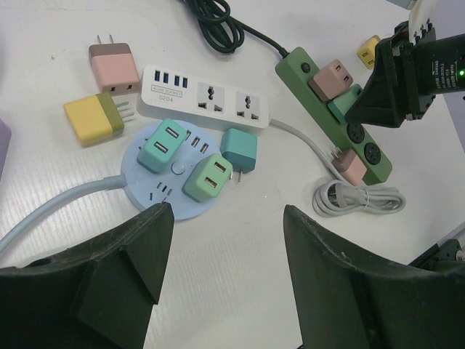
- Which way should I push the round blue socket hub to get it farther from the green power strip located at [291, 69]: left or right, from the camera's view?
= left
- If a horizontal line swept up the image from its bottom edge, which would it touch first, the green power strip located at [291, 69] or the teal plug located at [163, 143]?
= the teal plug
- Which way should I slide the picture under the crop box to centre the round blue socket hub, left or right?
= right
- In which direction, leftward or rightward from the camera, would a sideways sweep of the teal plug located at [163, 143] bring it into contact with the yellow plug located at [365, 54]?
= rightward
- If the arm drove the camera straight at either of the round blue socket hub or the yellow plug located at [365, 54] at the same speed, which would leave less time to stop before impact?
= the round blue socket hub
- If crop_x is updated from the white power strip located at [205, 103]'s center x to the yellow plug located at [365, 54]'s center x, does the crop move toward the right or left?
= right
